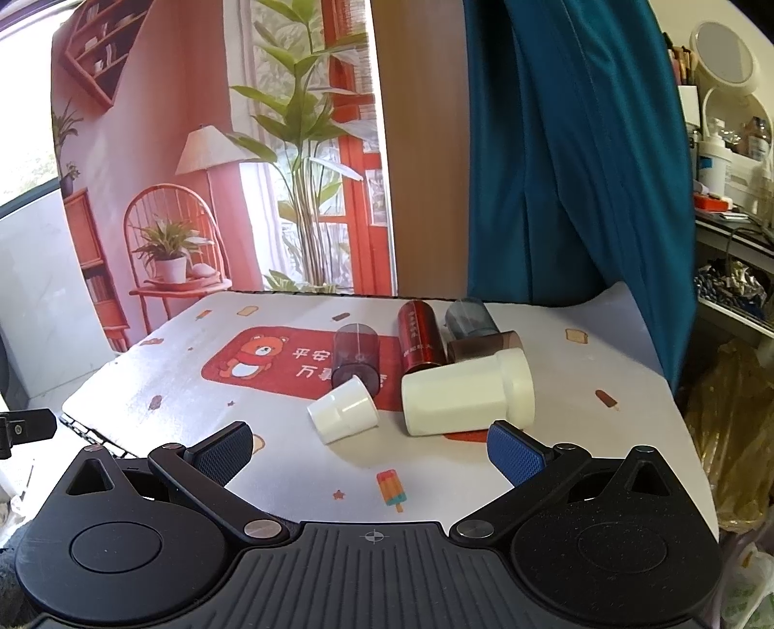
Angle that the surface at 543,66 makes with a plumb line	10 degrees
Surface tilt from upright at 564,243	19 degrees
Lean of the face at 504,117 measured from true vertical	4 degrees
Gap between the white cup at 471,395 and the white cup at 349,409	0.03 m
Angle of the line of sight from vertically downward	63 degrees
